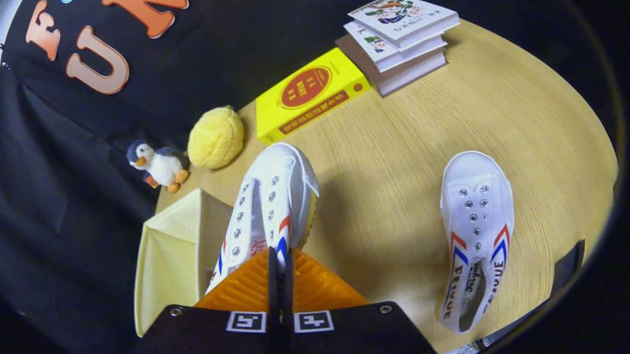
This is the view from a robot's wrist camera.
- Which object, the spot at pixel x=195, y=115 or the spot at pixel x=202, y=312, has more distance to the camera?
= spot at pixel x=195, y=115
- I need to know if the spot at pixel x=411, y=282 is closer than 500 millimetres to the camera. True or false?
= True
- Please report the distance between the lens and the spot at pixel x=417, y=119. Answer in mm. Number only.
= 336
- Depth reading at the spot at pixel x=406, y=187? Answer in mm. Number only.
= 292
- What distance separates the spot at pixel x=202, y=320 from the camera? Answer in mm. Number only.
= 63
